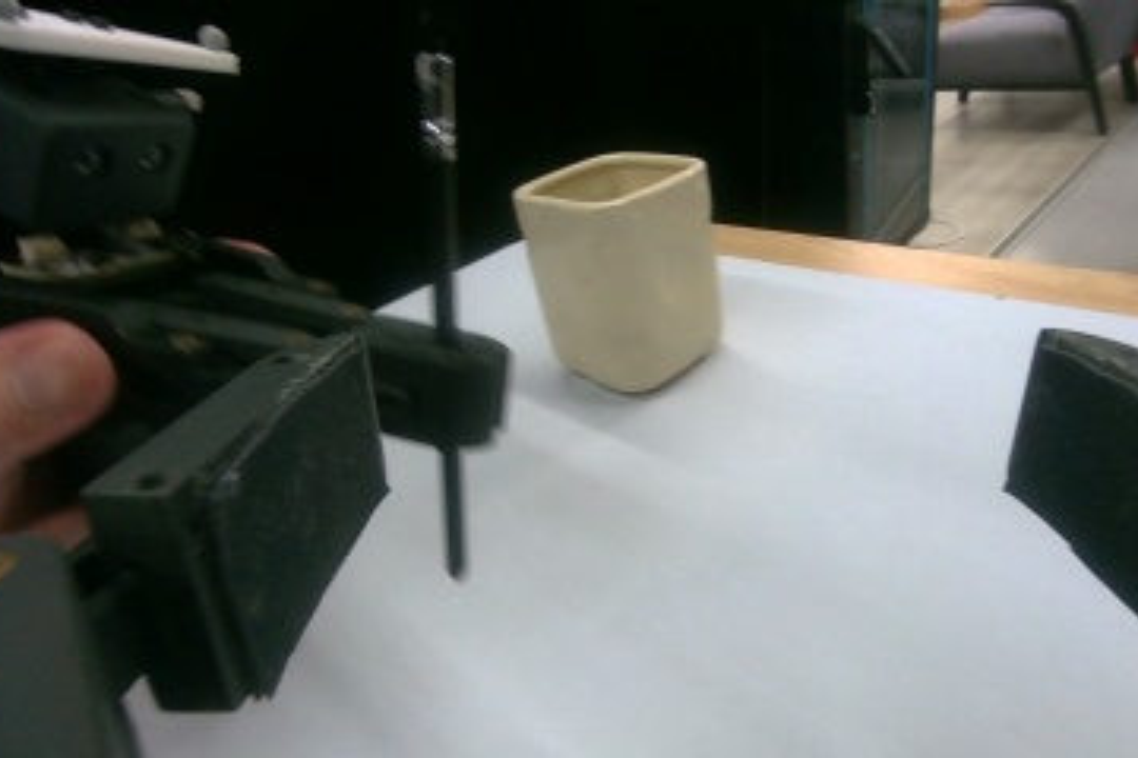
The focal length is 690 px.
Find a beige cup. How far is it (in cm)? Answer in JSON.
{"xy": [611, 213], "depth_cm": 31.4}
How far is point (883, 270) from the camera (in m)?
0.51
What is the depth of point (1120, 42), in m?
3.06
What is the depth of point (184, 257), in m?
0.19
